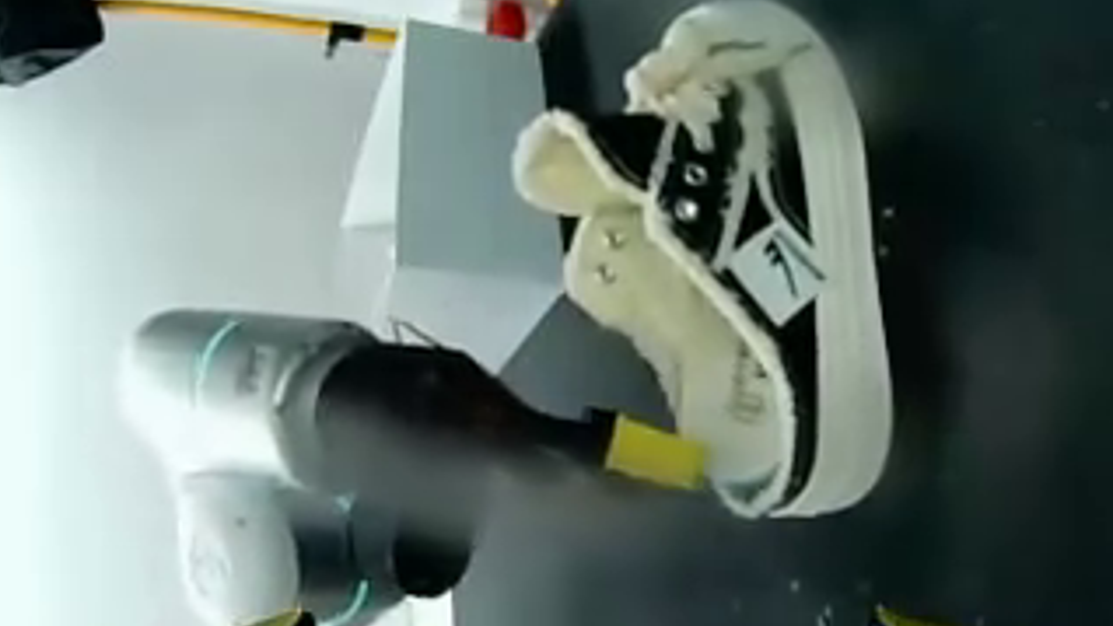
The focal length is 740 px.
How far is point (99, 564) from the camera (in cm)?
136.7
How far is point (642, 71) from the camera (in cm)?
30.9
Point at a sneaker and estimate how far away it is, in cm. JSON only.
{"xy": [719, 201], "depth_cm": 28.6}
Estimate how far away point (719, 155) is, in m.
0.293
